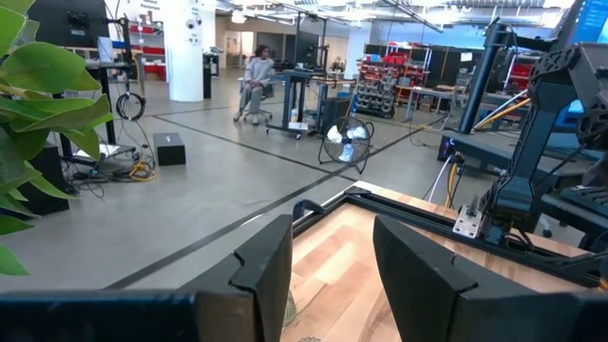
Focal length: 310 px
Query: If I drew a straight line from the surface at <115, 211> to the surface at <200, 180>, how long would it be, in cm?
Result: 87.0cm
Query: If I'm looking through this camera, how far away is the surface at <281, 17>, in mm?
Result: 5640mm
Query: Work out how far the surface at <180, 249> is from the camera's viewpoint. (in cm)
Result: 214.6cm
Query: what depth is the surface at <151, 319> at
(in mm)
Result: 36mm
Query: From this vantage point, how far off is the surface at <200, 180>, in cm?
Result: 322.5cm
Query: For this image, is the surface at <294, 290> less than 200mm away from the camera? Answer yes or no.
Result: no
